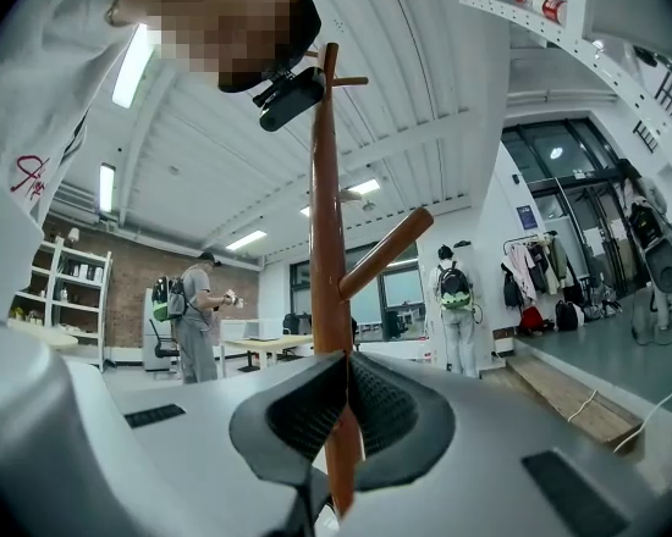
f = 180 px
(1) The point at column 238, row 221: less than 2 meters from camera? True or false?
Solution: false
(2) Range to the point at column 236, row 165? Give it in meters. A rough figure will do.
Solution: 2.08
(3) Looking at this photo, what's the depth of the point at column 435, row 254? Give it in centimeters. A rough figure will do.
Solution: 262
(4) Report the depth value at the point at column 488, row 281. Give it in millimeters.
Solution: 2429
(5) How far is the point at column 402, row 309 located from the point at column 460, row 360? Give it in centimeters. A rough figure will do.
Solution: 175
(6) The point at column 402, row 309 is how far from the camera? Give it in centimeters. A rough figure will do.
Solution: 351
